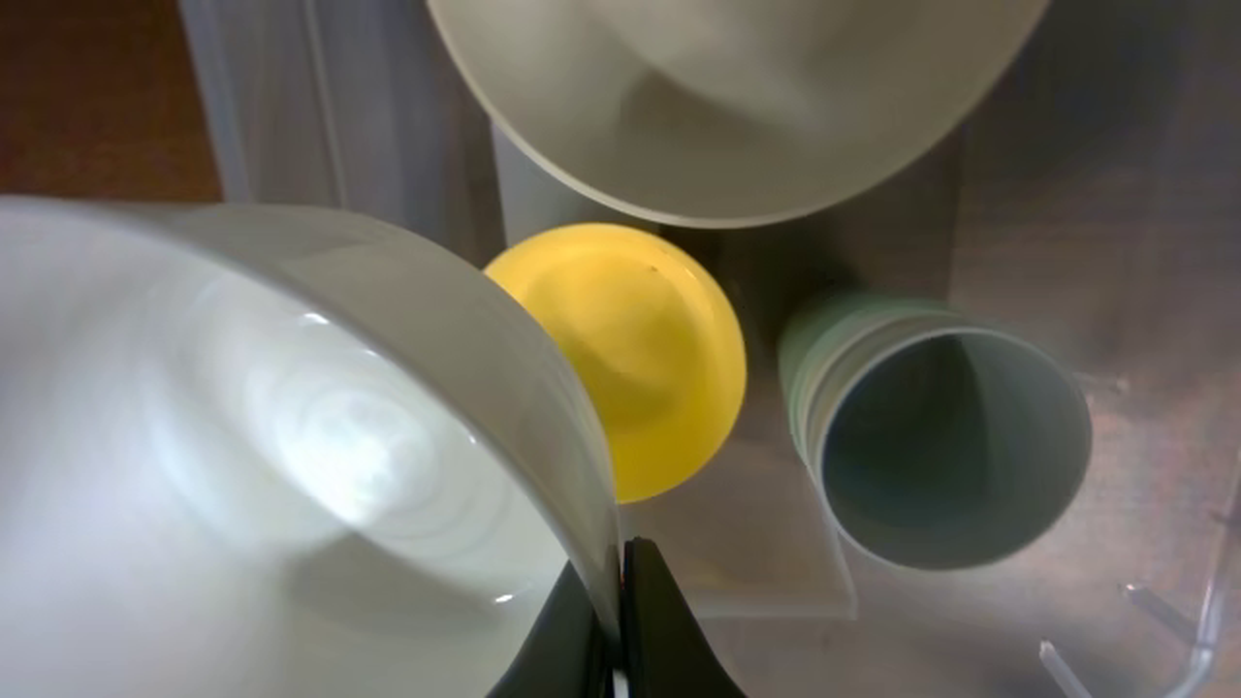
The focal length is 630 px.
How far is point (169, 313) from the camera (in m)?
0.12
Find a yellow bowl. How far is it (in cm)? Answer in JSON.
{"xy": [617, 293], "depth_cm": 29.4}
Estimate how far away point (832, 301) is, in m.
0.26
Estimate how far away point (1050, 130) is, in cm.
27.5
